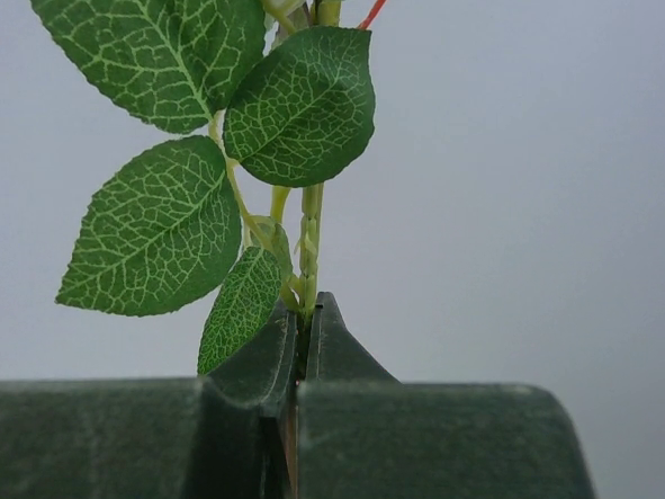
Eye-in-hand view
Seen from the camera, the leafy green stem @ [311, 232] lies at a depth of 0.127 meters.
From where the picture was taken, the surface at [189, 50] is about 0.080 meters away.
The direct distance between the surface at [337, 47] and the leafy green stem @ [311, 232] works out to 0.051 meters.
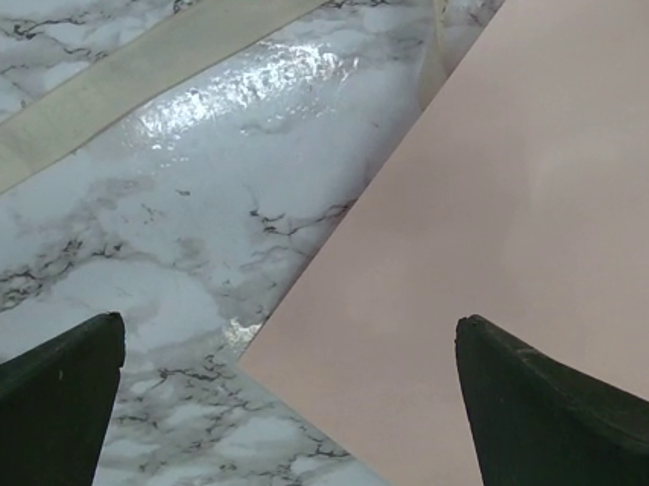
Seen from the camera, the surface at [433, 55] lies at a depth of 0.254 meters.
From where the picture was taken, the cream ribbon @ [126, 79] is about 0.256 meters away.
The direct distance between the surface at [554, 470] and the cream ribbon @ [126, 79] works out to 0.230 meters.
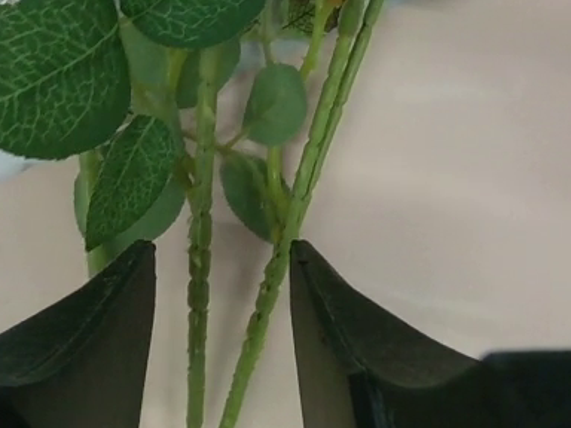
Seen from the camera, the surface at [40, 164] lies at a depth of 0.167 meters.
From where the picture was taken, the surface at [454, 52] is about 0.167 meters away.
The direct distance between the surface at [268, 222] and the surface at [454, 52] works out to 0.072 meters.
